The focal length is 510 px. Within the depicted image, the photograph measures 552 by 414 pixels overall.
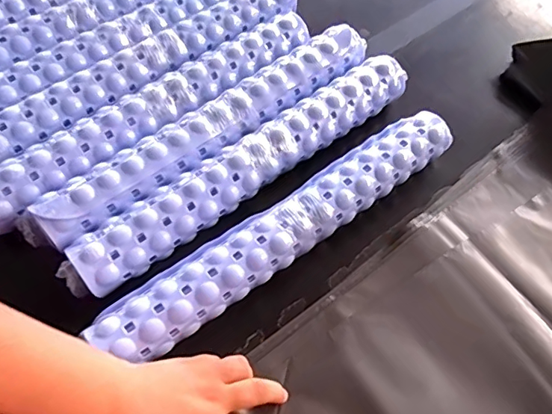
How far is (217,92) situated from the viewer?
636 millimetres

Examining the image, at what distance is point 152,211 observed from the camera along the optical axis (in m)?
0.525

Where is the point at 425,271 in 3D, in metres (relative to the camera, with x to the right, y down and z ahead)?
(0.163, 0.071, 0.547)

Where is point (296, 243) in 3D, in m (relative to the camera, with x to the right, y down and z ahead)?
(0.022, 0.038, 0.527)

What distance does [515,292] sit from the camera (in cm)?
53.8

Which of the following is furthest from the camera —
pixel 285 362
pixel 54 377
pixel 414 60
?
pixel 414 60

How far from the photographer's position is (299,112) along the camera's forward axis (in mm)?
597

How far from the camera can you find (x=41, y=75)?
0.623 metres

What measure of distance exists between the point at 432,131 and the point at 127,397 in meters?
0.429

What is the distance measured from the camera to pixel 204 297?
48.6 cm

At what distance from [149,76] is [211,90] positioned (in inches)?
3.12

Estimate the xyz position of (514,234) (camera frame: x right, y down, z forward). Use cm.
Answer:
(27.6, 3.2, 57.6)

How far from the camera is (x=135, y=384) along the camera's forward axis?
400mm

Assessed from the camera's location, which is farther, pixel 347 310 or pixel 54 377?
pixel 347 310

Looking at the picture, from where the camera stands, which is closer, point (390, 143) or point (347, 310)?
point (347, 310)

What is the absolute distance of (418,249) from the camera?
0.561 m

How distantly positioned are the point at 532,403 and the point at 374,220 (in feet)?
0.802

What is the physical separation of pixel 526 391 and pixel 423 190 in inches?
9.69

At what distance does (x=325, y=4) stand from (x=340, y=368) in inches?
21.34

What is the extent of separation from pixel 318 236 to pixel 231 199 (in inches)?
4.13

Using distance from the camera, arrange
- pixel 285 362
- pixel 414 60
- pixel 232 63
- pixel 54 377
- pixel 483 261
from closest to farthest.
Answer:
1. pixel 54 377
2. pixel 285 362
3. pixel 483 261
4. pixel 232 63
5. pixel 414 60

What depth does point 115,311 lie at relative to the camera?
48.7 centimetres

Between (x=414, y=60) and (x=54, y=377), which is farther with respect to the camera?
(x=414, y=60)
